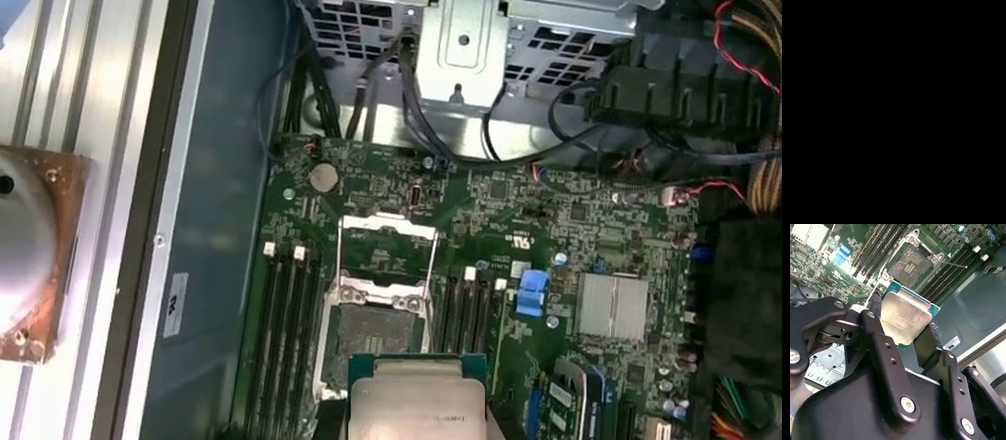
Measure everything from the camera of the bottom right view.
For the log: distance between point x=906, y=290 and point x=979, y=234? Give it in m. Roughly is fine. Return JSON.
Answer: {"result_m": 0.22}
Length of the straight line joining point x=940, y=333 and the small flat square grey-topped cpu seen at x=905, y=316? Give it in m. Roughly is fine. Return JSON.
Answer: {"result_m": 0.17}
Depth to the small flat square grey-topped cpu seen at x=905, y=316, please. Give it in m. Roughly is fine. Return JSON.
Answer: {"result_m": 0.14}
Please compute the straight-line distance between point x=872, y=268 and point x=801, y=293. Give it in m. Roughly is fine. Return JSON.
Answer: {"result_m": 0.14}
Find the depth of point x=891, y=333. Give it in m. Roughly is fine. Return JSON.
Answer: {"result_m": 0.15}
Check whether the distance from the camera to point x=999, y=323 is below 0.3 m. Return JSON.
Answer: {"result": true}
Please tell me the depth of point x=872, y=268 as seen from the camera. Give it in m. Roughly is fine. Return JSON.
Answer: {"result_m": 0.30}
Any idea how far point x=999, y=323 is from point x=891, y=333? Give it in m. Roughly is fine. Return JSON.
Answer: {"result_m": 0.14}
